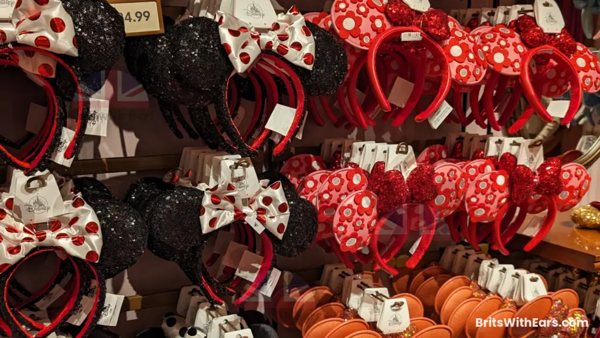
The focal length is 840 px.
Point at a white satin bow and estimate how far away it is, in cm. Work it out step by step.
Pixel: (273, 41)
Endpoints: (221, 39), (313, 42)
Span in the image = sqrt((313 - 221)^2 + (42 - 39)^2) = 92 px
Physical span: about 12.7 cm
Depth = focal length * physical span / span in the image = 840 * 12.7 / 92 = 116.0 cm
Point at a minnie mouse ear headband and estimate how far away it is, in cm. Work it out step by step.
Pixel: (223, 212)
Endpoints: (149, 236), (316, 217)
Span in the image = sqrt((316 - 149)^2 + (236 - 217)^2) = 168 px
Physical span: about 24.0 cm
Depth = focal length * physical span / span in the image = 840 * 24.0 / 168 = 120.0 cm
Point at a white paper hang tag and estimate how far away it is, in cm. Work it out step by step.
Pixel: (36, 197)
Endpoints: (14, 170), (53, 216)
Span in the image = sqrt((53 - 14)^2 + (216 - 170)^2) = 60 px
Physical span: about 7.8 cm
Depth = focal length * physical span / span in the image = 840 * 7.8 / 60 = 109.2 cm
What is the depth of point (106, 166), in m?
1.29
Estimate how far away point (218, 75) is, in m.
1.12
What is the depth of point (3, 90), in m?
1.23
